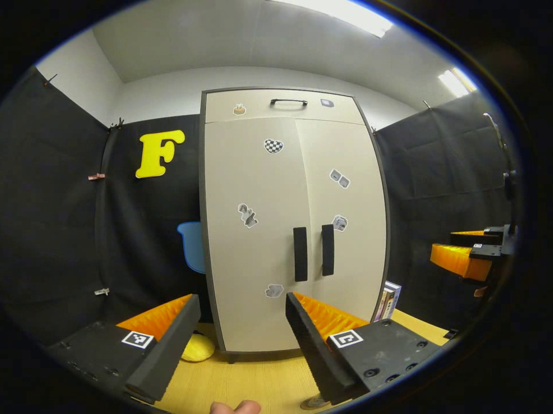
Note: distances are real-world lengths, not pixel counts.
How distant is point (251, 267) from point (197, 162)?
789 mm

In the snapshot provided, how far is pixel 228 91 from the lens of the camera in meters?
0.51

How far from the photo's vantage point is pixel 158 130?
0.89 m

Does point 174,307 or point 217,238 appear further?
point 217,238

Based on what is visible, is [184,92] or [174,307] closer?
[174,307]

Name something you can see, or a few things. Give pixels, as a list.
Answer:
- wooden table [243, 379]

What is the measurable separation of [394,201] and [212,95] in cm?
139.1

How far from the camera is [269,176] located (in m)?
0.43

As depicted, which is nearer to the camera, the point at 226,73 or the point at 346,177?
the point at 346,177

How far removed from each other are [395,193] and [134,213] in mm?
1764

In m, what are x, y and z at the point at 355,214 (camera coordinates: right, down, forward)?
(0.229, 0.022, 0.495)

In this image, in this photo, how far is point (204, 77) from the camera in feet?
3.43

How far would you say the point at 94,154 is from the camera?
61.2 cm

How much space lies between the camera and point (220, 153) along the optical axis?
452mm

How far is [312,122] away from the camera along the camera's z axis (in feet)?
1.71

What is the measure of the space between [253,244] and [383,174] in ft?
1.59

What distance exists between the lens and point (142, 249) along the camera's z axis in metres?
0.76

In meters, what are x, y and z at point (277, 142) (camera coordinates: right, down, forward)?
(0.007, -0.184, 0.442)
